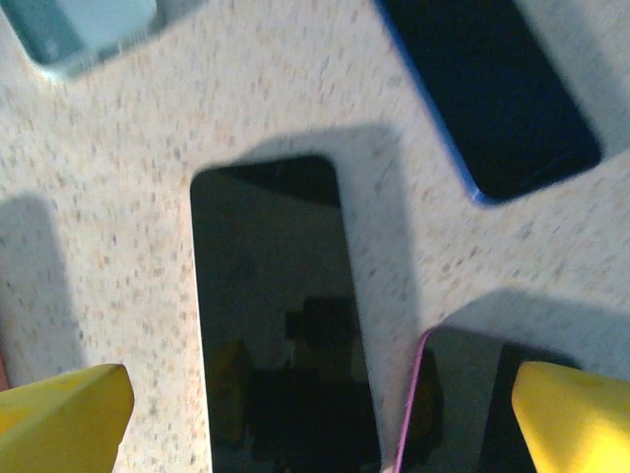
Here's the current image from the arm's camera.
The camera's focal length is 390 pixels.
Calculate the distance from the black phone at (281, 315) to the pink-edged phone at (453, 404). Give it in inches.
About 3.2 inches apart.

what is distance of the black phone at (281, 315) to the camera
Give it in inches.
Roughly 6.8 inches from the viewpoint.

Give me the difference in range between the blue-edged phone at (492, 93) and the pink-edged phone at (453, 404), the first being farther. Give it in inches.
That's about 1.4 inches.

